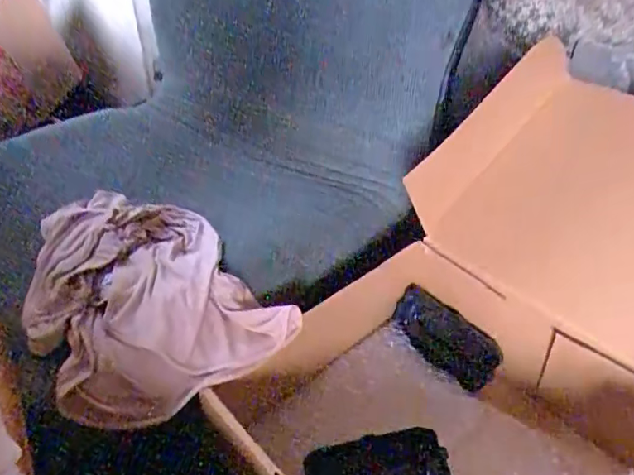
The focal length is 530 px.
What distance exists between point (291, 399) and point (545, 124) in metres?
0.39

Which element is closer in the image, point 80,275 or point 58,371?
point 58,371

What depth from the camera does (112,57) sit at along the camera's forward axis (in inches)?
43.74

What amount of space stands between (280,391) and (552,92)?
403 millimetres

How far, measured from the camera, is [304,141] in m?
0.61

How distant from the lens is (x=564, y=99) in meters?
0.56

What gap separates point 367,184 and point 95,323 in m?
0.34

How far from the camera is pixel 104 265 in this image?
45.7 cm

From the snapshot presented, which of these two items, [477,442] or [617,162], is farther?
[617,162]

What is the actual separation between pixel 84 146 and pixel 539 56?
2.135 feet

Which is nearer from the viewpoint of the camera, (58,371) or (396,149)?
(58,371)

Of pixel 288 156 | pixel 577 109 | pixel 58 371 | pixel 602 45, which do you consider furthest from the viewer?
pixel 602 45

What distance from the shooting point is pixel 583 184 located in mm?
621

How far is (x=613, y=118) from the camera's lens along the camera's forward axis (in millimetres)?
573

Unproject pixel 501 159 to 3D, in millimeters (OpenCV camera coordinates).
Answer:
(201, -85, 579)

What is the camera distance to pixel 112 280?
1.459 feet

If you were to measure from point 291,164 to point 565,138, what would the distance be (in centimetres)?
31.8

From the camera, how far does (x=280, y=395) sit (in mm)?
466

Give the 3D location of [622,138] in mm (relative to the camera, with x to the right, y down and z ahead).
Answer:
(334, -108, 579)

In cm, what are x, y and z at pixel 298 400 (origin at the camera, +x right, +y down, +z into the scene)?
(-1.6, 14.3, 46.6)

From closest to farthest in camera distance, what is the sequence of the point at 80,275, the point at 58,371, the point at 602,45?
the point at 58,371 → the point at 80,275 → the point at 602,45

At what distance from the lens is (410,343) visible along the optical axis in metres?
0.52

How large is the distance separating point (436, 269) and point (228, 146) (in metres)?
0.37
